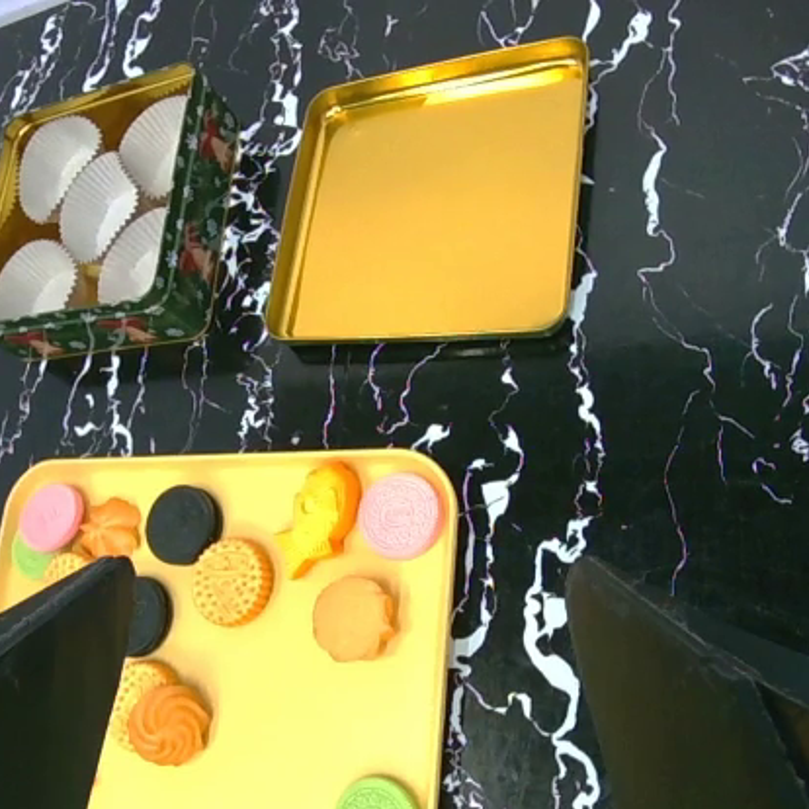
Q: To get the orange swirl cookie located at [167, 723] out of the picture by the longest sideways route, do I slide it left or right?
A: right
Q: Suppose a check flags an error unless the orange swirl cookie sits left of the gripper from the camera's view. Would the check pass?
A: yes
